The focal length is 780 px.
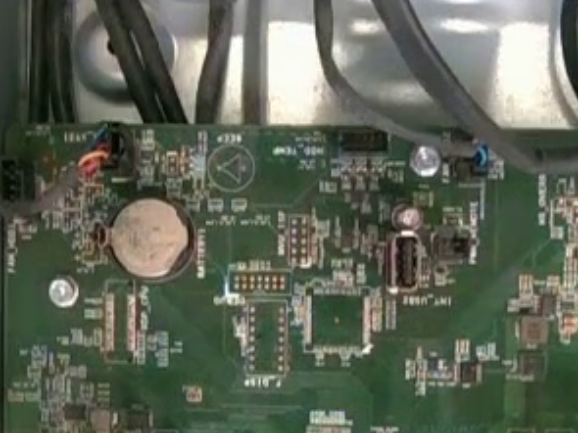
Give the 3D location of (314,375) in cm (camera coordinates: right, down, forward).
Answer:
(0.7, 4.2, 20.1)

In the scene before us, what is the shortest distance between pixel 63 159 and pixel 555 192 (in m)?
0.13

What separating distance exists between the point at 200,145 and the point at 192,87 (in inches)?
1.00

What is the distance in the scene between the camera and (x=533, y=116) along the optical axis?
0.22m

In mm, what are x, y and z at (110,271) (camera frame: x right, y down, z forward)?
(-47, 15, 206)

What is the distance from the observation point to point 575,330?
199 millimetres

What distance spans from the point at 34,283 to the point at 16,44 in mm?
66

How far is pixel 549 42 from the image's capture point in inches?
8.61

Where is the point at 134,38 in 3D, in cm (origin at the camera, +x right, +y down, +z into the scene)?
(-4.2, -4.8, 22.0)

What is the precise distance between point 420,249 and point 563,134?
1.98 inches

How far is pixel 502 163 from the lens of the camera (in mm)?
204

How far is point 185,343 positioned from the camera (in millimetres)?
203

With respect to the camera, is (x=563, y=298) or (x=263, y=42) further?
(x=263, y=42)

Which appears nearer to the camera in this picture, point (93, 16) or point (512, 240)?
point (512, 240)

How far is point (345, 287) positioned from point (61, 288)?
0.244 feet

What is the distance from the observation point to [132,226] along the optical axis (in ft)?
0.66

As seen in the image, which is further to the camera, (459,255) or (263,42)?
(263,42)

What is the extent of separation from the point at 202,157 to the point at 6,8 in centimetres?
6.6

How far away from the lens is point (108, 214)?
207 mm

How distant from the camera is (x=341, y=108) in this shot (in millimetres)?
220

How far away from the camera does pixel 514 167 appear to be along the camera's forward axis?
186mm
